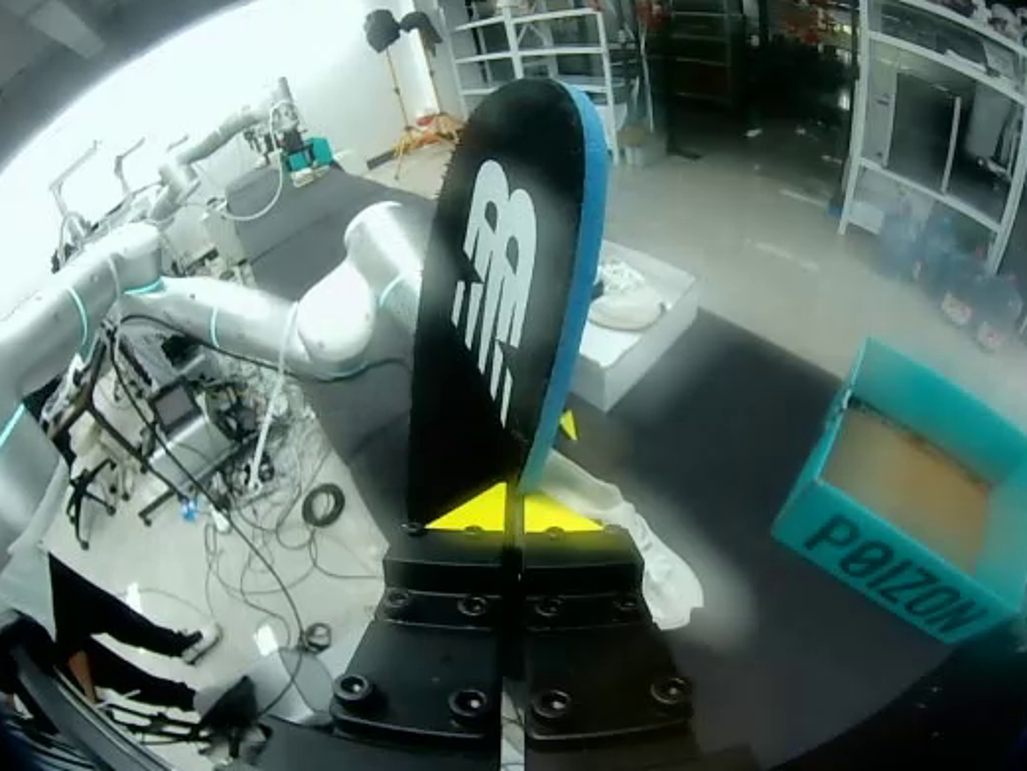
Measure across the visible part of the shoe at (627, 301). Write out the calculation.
Actual size ≈ 12.0 cm
Edges: (621, 330), (635, 269)
Size in the image = √((635 − 621)² + (330 − 269)²) = 63 px
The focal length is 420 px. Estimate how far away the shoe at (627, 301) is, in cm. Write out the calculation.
Depth = focal length × actual size / size in the image = 420 × 12.0 / 63 = 80.0 cm
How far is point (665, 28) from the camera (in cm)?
270.9
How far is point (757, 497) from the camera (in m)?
0.48
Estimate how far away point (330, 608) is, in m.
1.12
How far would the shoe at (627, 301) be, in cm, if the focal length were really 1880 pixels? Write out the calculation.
Depth = focal length × actual size / size in the image = 1880 × 12.0 / 63 = 358.1 cm
